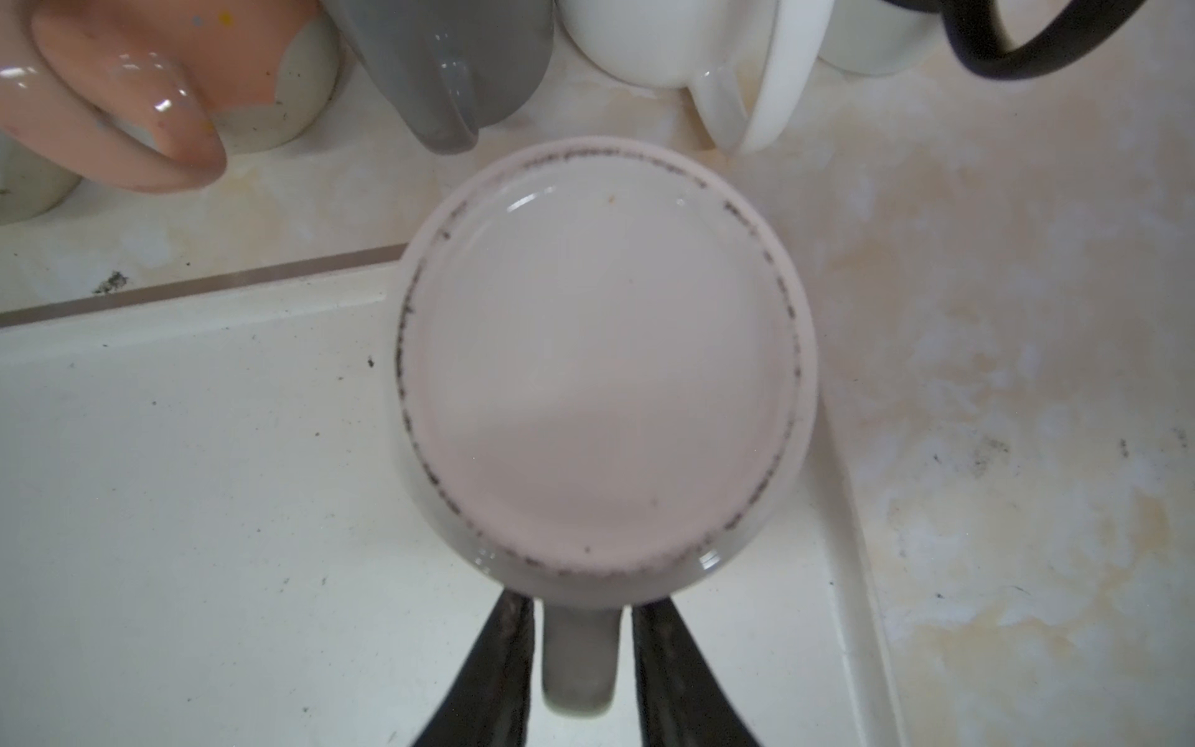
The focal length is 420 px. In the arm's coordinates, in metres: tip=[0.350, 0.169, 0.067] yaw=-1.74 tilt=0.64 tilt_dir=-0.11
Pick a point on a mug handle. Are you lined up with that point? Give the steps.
Mug handle: at (740, 138)
Where the gripper would land, going straight down: (575, 593)
Offset right in the image ~ 0.055 m
Offset up in the image ~ 0.124 m
Image right, in the arm's axes = (cos(yaw), sin(yaw)) = (cos(-1.74), sin(-1.74)) = (-0.168, -0.986)
Image up, in the arm's axes = (-sin(yaw), cos(yaw)) = (0.986, -0.168)
Move = offset right * image right + offset up * image up = 0.055 * (-0.168, -0.986) + 0.124 * (0.986, -0.168) = (0.113, -0.075) m
New position = tip + move = (0.350, 0.169) + (0.113, -0.075) = (0.463, 0.094) m
Distance to move = sqrt(0.113**2 + (-0.075)**2) = 0.136 m
Lined up (within 0.02 m)? 0.136 >= 0.02, so no
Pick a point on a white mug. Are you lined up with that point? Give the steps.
White mug: at (661, 42)
Where the gripper would land, going straight down: (575, 593)
Offset right in the image ~ 0.030 m
Offset up in the image ~ 0.157 m
Image right, in the arm's axes = (cos(yaw), sin(yaw)) = (cos(-1.74), sin(-1.74)) = (-0.168, -0.986)
Image up, in the arm's axes = (-sin(yaw), cos(yaw)) = (0.986, -0.168)
Move = offset right * image right + offset up * image up = 0.030 * (-0.168, -0.986) + 0.157 * (0.986, -0.168) = (0.150, -0.056) m
New position = tip + move = (0.350, 0.169) + (0.150, -0.056) = (0.500, 0.113) m
Distance to move = sqrt(0.150**2 + (-0.056)**2) = 0.160 m
Lined up (within 0.02 m)? 0.160 >= 0.02, so no
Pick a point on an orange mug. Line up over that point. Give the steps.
Orange mug: at (201, 71)
Where the gripper would land, going straight down: (575, 593)
Offset right in the image ~ -0.106 m
Offset up in the image ~ 0.129 m
Image right, in the arm's axes = (cos(yaw), sin(yaw)) = (cos(-1.74), sin(-1.74)) = (-0.168, -0.986)
Image up, in the arm's axes = (-sin(yaw), cos(yaw)) = (0.986, -0.168)
Move = offset right * image right + offset up * image up = -0.106 * (-0.168, -0.986) + 0.129 * (0.986, -0.168) = (0.145, 0.083) m
New position = tip + move = (0.350, 0.169) + (0.145, 0.083) = (0.495, 0.252) m
Distance to move = sqrt(0.145**2 + 0.083**2) = 0.167 m
Lined up already (within 0.02 m)? 0.167 >= 0.02, so no
